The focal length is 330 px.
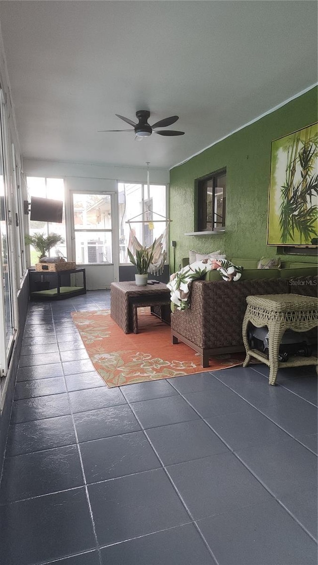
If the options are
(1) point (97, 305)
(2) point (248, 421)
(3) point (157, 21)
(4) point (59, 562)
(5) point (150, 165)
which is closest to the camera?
(4) point (59, 562)

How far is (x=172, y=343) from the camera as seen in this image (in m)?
3.30

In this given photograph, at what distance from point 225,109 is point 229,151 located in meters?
0.99

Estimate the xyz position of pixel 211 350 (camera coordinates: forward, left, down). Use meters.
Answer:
(2.69, -0.43, 0.55)

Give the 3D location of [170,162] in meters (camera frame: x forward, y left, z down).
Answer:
(6.77, -0.24, -2.44)

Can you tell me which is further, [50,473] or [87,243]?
[87,243]

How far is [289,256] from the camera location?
12.5ft

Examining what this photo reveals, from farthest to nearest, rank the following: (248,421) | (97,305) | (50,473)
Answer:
(97,305)
(248,421)
(50,473)

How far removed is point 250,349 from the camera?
264 centimetres

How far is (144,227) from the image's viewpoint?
24.5ft

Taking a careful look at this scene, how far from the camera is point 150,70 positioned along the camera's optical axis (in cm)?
312

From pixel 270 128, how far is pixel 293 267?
181cm

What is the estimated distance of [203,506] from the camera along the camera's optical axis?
4.17ft

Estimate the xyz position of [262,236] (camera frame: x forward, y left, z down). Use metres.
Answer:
(4.31, -1.33, -0.59)

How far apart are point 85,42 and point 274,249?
2868 mm

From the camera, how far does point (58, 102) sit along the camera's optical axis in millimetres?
3830

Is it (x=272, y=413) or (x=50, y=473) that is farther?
(x=272, y=413)

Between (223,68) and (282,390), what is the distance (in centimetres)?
284

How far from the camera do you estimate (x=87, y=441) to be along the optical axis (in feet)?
5.55

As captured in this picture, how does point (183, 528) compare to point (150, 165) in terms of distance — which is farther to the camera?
point (150, 165)

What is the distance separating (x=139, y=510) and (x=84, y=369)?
1.51 metres

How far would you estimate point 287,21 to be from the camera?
2.45m

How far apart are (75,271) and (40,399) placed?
452 cm
